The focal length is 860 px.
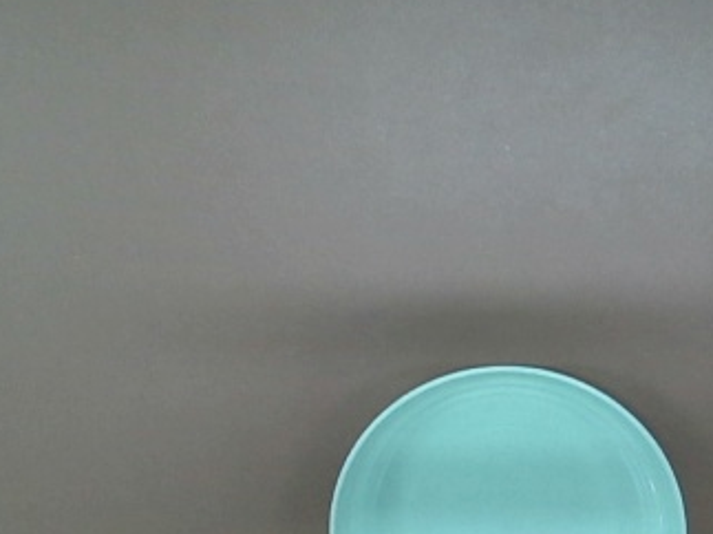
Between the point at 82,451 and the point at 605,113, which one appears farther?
the point at 82,451

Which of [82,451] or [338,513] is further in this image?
[82,451]

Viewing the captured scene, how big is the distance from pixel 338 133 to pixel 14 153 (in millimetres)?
183

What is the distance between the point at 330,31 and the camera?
0.48 metres

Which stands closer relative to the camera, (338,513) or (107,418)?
(338,513)

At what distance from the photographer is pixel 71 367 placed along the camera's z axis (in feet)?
1.71

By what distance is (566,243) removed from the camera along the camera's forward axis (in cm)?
46.1

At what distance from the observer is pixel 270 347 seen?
49.8 centimetres

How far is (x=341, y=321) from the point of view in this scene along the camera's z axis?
489mm

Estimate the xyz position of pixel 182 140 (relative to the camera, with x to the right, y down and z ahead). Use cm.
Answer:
(-9.3, -6.8, 49.7)

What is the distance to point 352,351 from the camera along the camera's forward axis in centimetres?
48.9

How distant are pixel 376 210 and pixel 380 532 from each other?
0.18m

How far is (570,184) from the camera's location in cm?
45.8

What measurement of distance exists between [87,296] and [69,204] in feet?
0.17

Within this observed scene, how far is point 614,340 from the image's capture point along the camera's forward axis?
45.9cm

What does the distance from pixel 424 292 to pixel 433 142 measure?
0.08 m

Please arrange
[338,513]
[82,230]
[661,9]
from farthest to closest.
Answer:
1. [82,230]
2. [338,513]
3. [661,9]

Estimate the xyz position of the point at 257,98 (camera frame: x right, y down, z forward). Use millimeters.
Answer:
(-51, -89, 487)

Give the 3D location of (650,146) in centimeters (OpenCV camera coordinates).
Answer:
(15.6, -6.5, 44.8)

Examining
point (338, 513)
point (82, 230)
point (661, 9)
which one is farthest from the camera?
point (82, 230)

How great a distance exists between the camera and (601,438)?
1.498 feet

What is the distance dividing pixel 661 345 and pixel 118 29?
0.34m

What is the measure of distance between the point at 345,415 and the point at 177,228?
0.14 m
